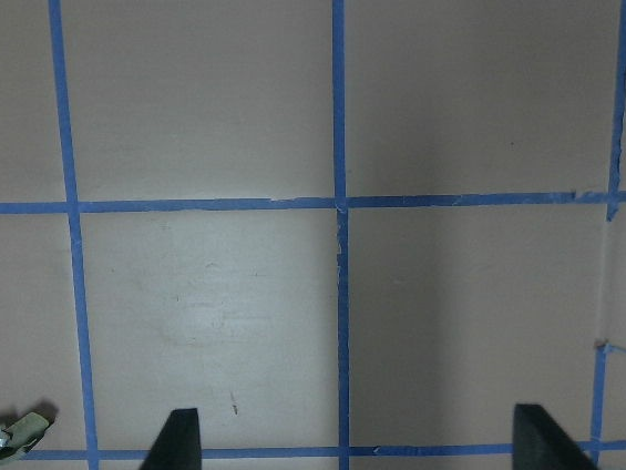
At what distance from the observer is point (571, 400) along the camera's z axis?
48.6cm

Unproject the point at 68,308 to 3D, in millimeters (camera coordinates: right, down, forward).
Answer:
(-226, 68, 475)

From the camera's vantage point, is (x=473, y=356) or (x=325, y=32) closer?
(x=325, y=32)

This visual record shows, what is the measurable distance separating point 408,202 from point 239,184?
151 millimetres

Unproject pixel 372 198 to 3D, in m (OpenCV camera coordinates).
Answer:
(0.053, -0.032, 0.458)

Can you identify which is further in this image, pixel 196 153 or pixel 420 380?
pixel 420 380

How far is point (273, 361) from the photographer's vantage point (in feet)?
1.581

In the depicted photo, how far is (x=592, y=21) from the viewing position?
0.435m

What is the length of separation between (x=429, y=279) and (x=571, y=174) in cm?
15.5

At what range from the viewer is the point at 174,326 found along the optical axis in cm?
47.7

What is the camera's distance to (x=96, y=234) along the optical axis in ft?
1.524

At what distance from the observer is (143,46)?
44.0 cm

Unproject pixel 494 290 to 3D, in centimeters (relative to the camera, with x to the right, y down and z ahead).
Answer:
(16.6, 5.1, 47.1)

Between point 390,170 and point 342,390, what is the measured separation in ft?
0.691

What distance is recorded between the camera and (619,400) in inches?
19.14

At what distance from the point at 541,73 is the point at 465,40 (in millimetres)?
72

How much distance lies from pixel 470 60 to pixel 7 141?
41.1 centimetres

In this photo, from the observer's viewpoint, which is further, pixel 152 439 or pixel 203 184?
pixel 152 439

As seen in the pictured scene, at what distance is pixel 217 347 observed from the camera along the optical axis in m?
0.480

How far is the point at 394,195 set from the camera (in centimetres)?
45.8

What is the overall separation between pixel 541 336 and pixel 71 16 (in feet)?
1.656
